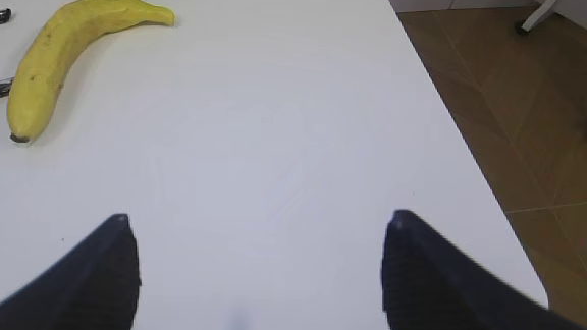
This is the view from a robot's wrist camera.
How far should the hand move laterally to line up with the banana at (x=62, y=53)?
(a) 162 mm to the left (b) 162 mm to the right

(a) 162 mm to the left

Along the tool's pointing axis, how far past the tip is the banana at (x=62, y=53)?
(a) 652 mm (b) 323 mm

(b) 323 mm

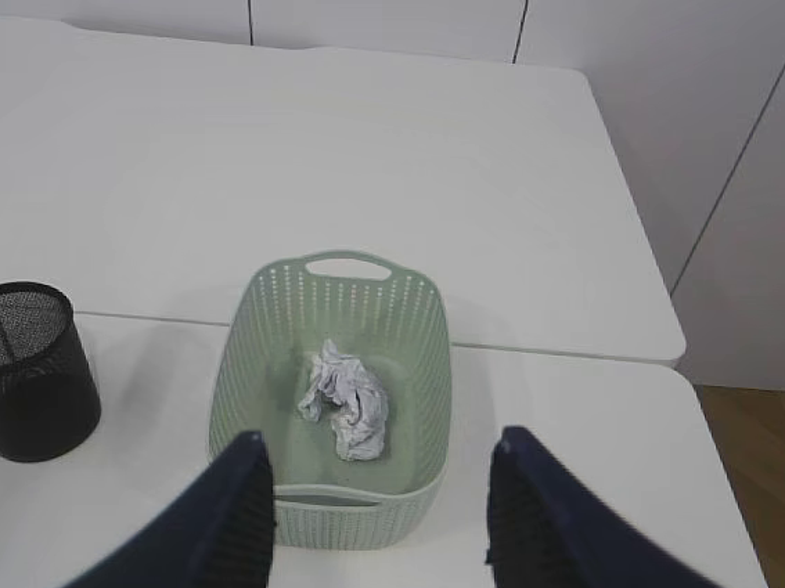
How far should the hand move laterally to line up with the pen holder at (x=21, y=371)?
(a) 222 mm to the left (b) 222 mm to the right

(a) 222 mm to the left

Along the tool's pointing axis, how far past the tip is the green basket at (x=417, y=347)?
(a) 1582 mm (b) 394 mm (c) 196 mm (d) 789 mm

(b) 394 mm

